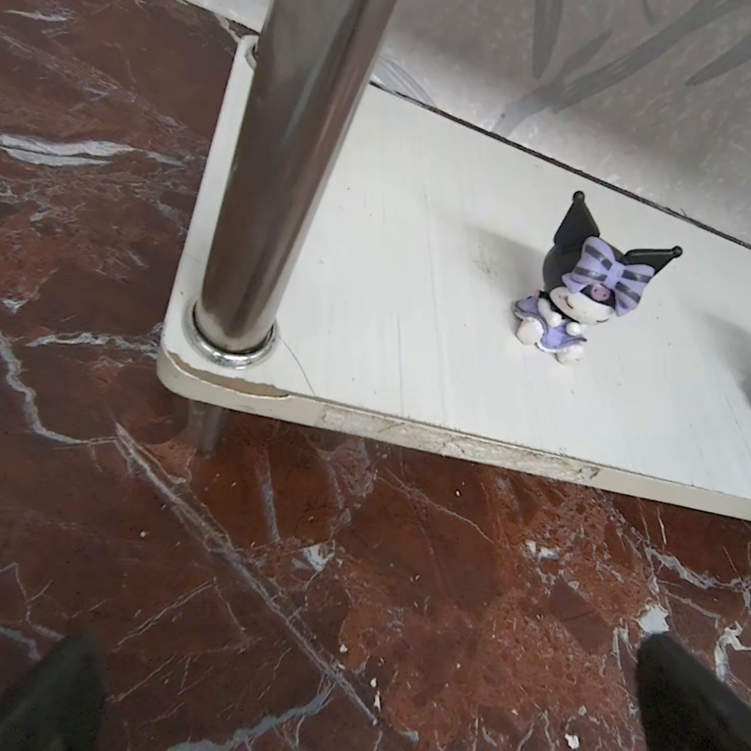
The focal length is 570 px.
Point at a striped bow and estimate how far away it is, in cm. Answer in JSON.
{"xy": [596, 270], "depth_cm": 21.6}
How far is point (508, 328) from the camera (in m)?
0.25
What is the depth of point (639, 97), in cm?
51.6
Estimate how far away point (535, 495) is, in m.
0.29
